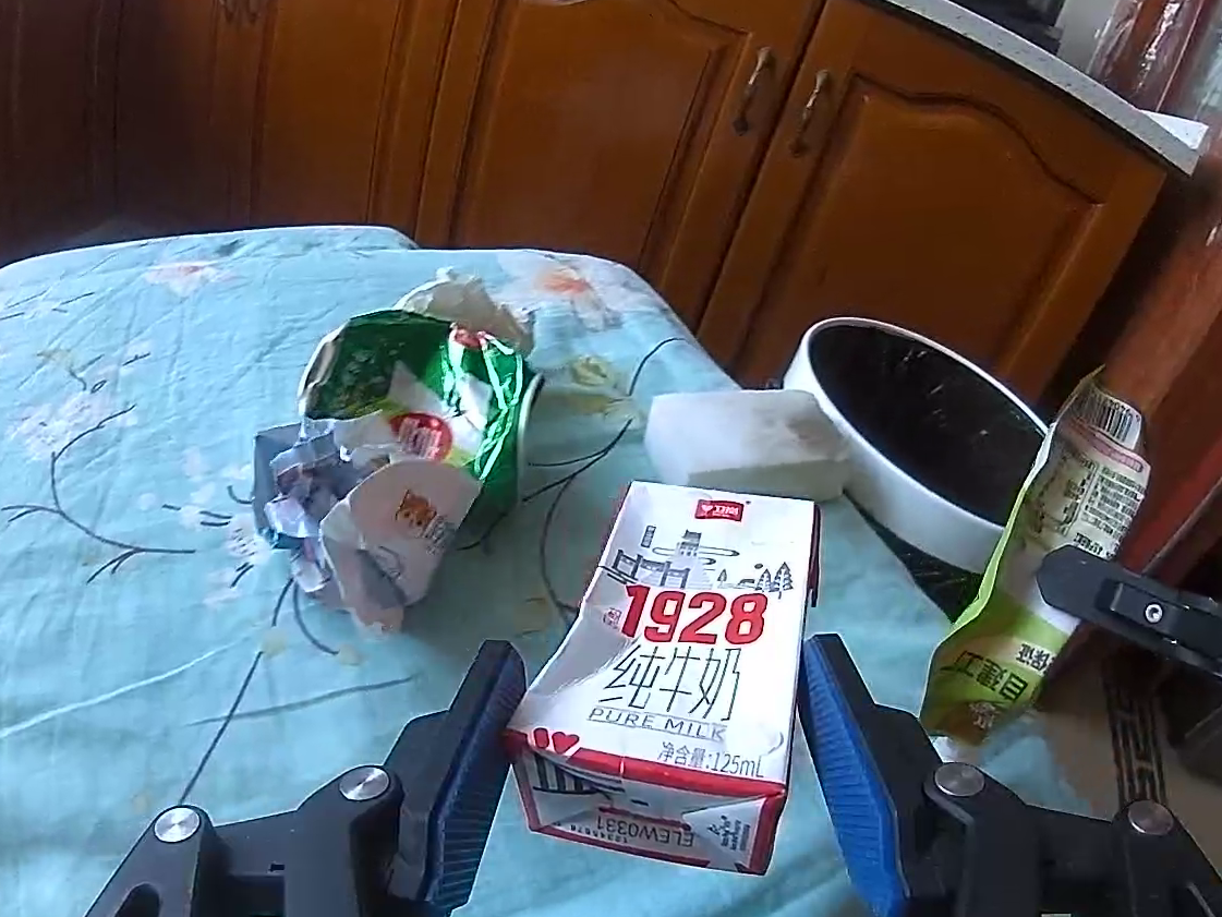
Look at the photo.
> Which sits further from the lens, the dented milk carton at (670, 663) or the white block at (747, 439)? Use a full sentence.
For the white block at (747, 439) versus the dented milk carton at (670, 663), the deeper object is the white block.
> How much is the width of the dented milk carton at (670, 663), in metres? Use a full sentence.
The width across the dented milk carton at (670, 663) works out to 0.042 m.
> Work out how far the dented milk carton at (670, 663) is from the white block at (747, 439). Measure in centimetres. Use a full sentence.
The actual distance between the dented milk carton at (670, 663) and the white block at (747, 439) is close to 20.5 cm.
